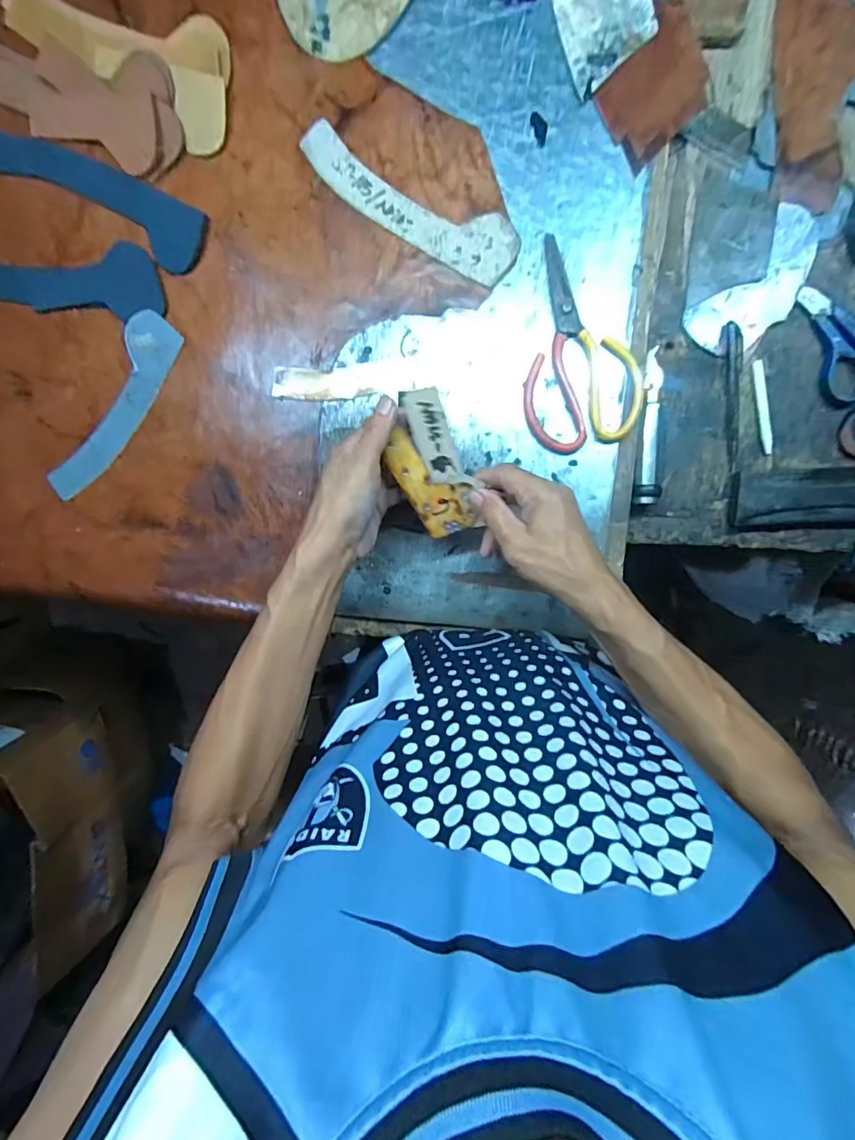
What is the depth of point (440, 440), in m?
0.388
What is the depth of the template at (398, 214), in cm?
43.7
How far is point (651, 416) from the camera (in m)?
0.445
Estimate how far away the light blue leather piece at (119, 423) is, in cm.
47.9
